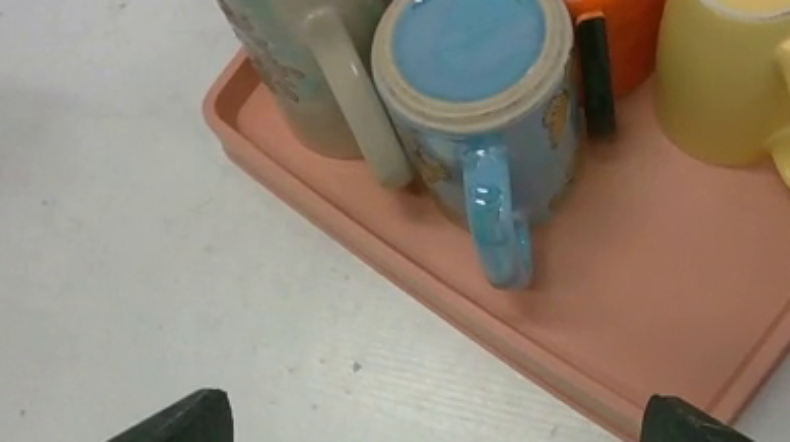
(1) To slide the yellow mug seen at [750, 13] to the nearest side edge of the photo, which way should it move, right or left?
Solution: right
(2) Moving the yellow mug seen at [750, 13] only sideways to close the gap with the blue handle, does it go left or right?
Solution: left
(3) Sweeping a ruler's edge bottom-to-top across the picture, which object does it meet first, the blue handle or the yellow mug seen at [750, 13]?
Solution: the blue handle
